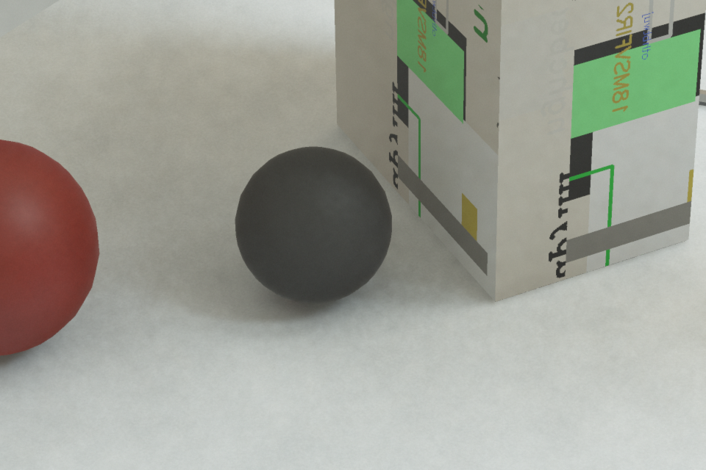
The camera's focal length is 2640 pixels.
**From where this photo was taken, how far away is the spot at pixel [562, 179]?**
about 710 millimetres

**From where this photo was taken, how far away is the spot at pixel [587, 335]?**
about 712 millimetres

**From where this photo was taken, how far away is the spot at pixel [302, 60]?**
about 826 millimetres

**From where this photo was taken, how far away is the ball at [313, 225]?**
about 697 millimetres

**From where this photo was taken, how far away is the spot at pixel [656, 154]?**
about 721 millimetres

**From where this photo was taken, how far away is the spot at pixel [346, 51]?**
about 772 millimetres

